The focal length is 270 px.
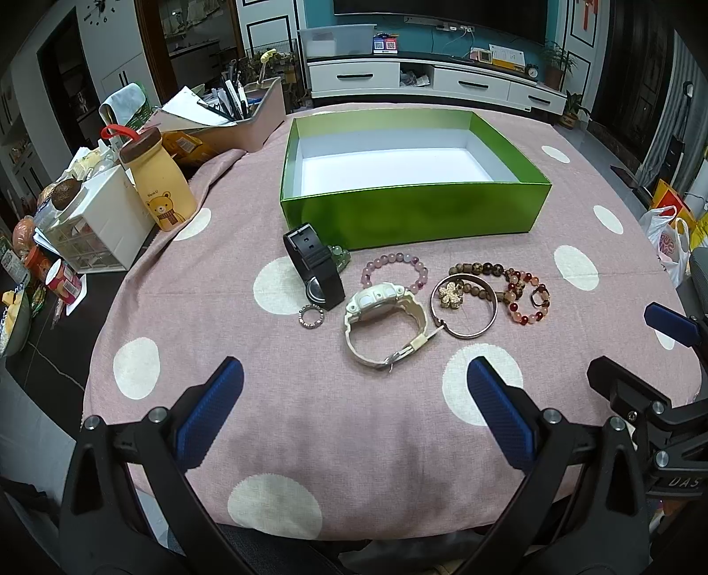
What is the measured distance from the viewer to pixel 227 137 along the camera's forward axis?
0.388 m

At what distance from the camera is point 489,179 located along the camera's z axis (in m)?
0.338

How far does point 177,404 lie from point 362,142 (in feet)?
1.304

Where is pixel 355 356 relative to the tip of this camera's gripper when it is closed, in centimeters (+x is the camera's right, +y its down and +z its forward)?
(0.1, 2.5, 7.9)

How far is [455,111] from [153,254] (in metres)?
0.470

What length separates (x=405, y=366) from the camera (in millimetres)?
202

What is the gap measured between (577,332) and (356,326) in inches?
8.76

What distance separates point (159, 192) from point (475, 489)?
17.76 inches

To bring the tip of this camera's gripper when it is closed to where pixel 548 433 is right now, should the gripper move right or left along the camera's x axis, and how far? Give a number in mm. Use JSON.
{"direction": "right", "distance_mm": 58}

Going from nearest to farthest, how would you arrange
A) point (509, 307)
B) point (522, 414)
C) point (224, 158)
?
point (522, 414) → point (509, 307) → point (224, 158)

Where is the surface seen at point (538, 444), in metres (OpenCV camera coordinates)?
(0.054, 0.048, 0.055)

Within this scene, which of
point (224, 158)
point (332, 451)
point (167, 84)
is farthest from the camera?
point (167, 84)

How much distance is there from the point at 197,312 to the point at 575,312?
0.388 metres

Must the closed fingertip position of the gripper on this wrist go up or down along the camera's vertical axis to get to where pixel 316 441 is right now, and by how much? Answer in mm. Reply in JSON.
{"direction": "down", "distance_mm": 82}

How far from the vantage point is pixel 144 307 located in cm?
24.5

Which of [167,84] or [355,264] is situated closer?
[355,264]

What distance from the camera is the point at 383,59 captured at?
51.98 inches

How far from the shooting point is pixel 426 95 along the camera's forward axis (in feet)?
5.083

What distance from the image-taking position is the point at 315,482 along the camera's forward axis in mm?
153

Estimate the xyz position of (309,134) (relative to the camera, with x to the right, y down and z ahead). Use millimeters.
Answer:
(-65, -211, 350)

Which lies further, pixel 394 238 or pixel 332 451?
pixel 394 238

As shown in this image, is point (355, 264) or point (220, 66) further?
point (220, 66)

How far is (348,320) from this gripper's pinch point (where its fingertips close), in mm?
67

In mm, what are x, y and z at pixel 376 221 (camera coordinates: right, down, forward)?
(20, -54, 243)

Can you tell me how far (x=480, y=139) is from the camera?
33.8cm

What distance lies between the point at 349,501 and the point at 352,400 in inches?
3.14

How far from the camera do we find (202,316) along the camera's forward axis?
236 millimetres
